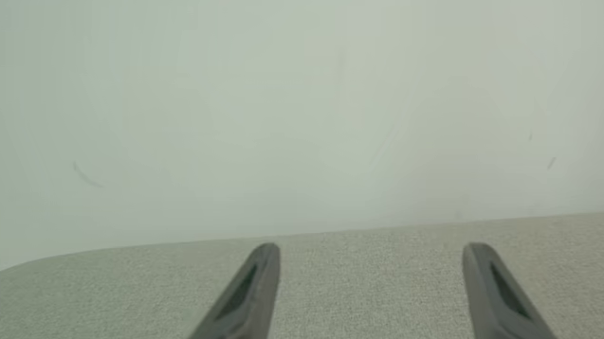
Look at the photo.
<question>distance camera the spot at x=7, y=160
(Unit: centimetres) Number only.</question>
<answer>57.6</answer>
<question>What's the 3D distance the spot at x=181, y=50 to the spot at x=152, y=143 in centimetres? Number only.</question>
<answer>11.2</answer>
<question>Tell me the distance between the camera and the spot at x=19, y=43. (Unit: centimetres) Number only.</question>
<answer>53.5</answer>
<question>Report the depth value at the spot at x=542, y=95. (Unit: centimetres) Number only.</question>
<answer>51.9</answer>
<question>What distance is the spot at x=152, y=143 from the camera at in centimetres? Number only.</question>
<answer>56.1</answer>
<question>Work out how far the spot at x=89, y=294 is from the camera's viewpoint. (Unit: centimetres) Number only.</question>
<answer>36.2</answer>
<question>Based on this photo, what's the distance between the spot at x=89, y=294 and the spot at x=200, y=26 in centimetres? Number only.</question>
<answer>29.6</answer>
